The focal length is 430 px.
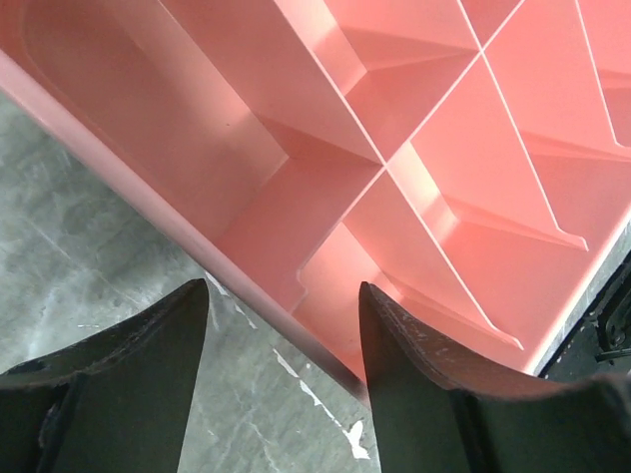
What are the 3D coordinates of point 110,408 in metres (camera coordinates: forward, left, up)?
(0.071, 0.035, -0.029)

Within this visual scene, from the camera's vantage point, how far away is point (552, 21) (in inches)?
7.45

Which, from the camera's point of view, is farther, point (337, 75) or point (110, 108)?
point (337, 75)

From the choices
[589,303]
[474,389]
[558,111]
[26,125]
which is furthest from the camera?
[589,303]

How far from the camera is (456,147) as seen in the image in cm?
20.6

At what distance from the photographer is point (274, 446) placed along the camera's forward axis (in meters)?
0.230

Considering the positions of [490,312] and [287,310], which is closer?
[287,310]

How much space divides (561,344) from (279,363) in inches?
11.27

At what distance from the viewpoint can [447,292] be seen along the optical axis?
0.619ft

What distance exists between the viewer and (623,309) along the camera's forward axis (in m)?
0.413

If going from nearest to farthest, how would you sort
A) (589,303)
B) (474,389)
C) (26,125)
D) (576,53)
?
(474,389) → (26,125) → (576,53) → (589,303)

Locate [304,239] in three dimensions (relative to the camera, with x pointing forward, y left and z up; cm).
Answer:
(14.3, 0.4, -0.1)

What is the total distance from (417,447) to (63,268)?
14.2 centimetres

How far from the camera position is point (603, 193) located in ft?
0.693

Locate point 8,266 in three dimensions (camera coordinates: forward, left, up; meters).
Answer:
(0.148, 0.109, -0.011)

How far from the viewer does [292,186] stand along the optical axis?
175mm

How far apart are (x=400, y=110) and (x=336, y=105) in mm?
39

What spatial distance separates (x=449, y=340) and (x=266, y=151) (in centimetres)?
12.3

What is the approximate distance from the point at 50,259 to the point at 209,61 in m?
0.097

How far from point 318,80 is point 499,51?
131mm

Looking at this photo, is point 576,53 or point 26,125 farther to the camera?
point 576,53

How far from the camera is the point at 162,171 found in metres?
0.168

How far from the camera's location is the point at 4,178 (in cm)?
14.3
